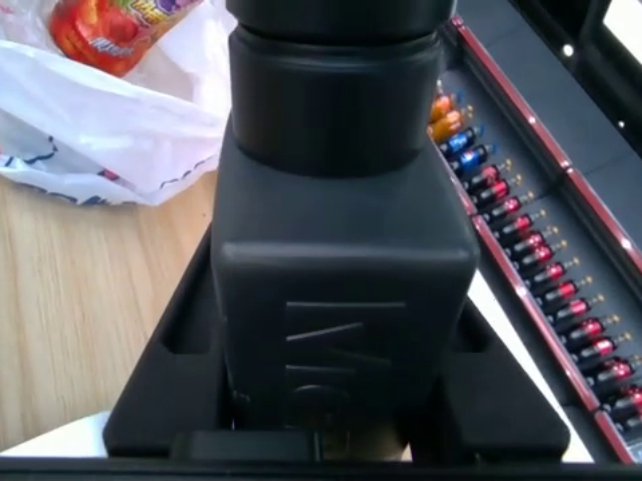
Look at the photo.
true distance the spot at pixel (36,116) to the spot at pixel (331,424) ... 20 cm
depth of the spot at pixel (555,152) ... 176 cm
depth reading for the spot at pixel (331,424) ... 8 cm
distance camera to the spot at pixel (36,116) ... 19 cm
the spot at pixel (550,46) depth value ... 212 cm
